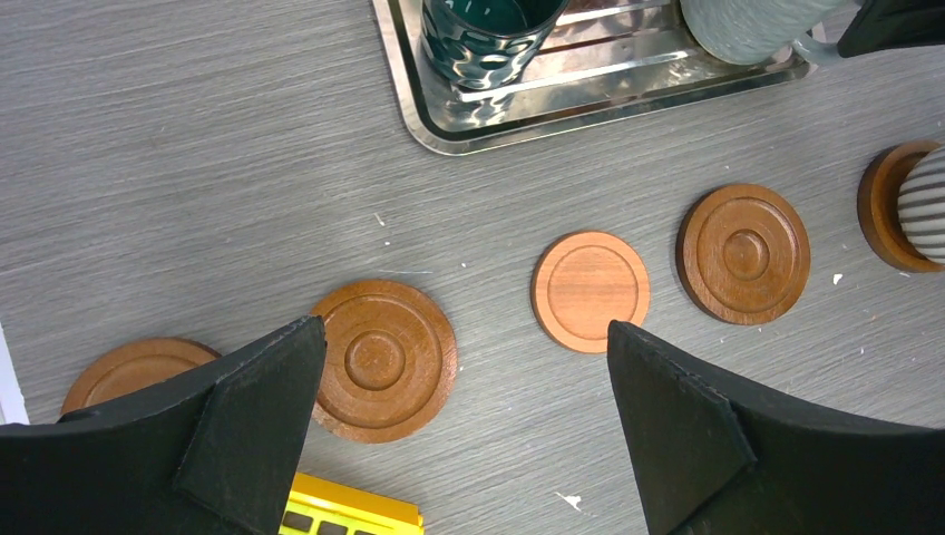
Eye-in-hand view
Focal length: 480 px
axial distance tip to the ribbed grey-white cup at pixel (923, 186): 19.4cm
the ribbed grey-white cup at pixel (923, 186) offset left or right: 34.0cm right
sideways offset of the coaster at pixel (388, 376) from fingertips: 5.4cm left
